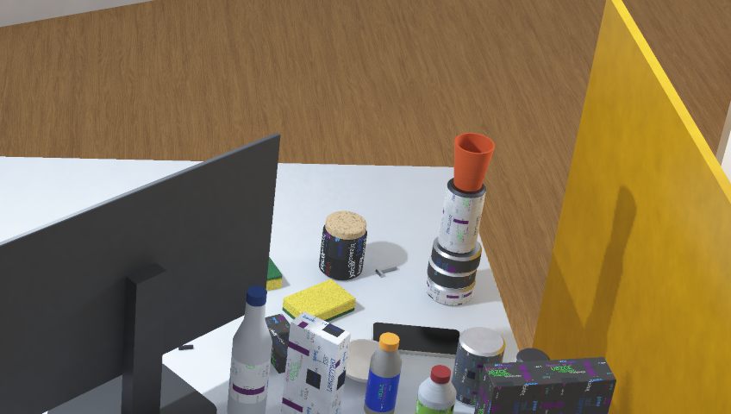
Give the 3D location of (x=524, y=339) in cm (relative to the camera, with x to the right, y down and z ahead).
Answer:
(40.8, 34.0, 404.5)

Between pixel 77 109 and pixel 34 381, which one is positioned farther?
pixel 77 109

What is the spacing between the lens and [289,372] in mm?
2412

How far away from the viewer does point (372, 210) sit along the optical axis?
2971 millimetres

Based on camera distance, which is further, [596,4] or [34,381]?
[596,4]

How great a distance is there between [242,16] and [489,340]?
10.143ft

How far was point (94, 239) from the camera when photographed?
2.16 metres

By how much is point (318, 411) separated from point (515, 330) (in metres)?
1.72

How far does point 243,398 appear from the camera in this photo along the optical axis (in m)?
2.40

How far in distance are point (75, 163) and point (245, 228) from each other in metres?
0.71

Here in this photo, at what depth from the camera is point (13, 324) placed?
2.12m

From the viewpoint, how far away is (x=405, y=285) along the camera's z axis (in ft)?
9.12

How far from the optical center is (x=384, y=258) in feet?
9.32

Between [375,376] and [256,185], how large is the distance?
0.35 m

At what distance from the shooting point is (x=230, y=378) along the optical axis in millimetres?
2404

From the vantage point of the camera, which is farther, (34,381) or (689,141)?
(689,141)

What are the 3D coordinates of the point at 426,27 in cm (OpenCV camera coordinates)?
(21.2, -62.6, 548.5)
